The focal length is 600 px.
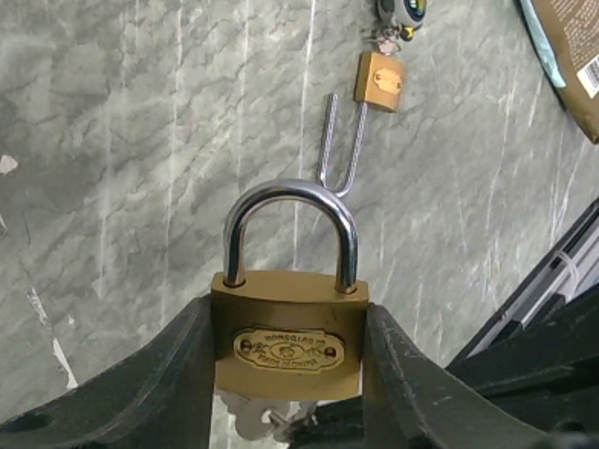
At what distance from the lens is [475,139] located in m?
0.43

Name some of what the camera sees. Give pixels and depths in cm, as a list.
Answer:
- marble table (61, 104): 20.8 cm
- steel shackle (291, 214): 29.9 cm
- brass padlock (291, 345): 14.2 cm

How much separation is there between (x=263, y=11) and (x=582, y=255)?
51.8cm

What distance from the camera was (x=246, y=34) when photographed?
0.26m

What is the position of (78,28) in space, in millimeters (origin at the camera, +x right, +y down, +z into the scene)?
(-76, -67, 209)

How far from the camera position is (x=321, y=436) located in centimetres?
17.2

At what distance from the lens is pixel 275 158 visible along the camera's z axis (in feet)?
0.94

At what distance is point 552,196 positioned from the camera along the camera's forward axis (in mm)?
557

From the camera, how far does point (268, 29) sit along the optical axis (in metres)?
0.27

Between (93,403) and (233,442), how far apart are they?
8.92 inches

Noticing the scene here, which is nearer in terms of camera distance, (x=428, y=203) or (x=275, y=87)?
(x=275, y=87)

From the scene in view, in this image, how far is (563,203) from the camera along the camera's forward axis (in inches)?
22.88

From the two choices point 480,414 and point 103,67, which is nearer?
point 480,414

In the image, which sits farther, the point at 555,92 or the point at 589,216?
the point at 589,216

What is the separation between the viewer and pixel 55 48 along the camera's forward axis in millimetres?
204

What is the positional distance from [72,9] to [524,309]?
0.47 metres

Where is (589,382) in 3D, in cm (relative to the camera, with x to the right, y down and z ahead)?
(8.1, 4.4, 16.3)

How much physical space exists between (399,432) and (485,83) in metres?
0.39
